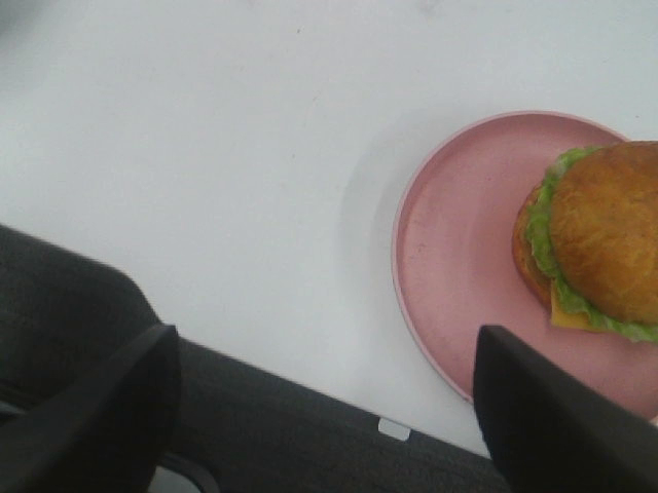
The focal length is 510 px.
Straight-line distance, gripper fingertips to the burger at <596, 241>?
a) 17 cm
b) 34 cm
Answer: a
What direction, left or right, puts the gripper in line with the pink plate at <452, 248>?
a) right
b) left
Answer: a
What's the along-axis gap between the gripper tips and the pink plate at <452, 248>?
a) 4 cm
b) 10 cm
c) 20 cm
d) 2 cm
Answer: c
